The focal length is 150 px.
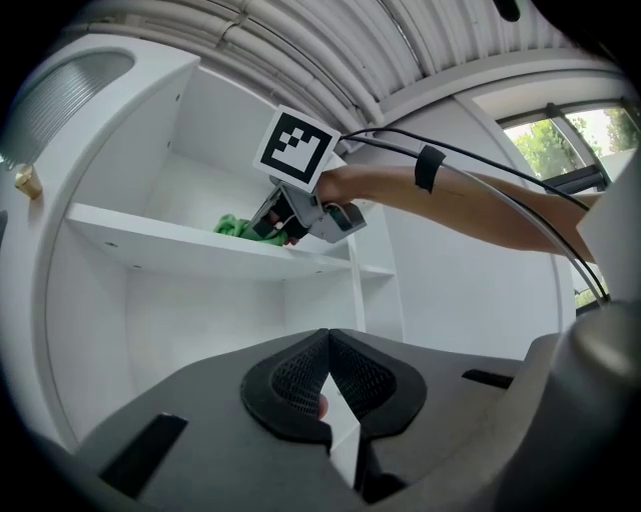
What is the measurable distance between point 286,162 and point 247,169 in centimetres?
36.0

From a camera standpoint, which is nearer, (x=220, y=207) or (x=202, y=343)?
(x=202, y=343)

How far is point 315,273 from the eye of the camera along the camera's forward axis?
324 millimetres

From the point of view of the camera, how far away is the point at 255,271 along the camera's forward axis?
0.25 m

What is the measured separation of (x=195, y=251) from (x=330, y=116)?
108.3 cm

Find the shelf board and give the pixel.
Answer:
(169, 246)

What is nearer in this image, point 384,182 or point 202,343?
point 384,182

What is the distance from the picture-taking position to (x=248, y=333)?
0.33 metres

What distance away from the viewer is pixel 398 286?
50.2 cm

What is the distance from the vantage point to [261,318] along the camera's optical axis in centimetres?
36.5

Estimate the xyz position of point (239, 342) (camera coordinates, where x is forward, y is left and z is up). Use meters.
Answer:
(0.306, 0.201, -0.209)

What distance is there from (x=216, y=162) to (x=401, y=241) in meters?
0.91

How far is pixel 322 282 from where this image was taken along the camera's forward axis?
0.34 m

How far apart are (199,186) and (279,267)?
1.073 feet

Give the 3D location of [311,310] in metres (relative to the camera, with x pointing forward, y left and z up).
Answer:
(0.348, 0.028, -0.132)

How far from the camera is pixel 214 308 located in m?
0.29

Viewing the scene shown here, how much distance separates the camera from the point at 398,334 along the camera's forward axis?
45.8 centimetres

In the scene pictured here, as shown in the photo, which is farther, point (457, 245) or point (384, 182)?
point (457, 245)

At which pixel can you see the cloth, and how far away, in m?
[237,227], 0.194 m
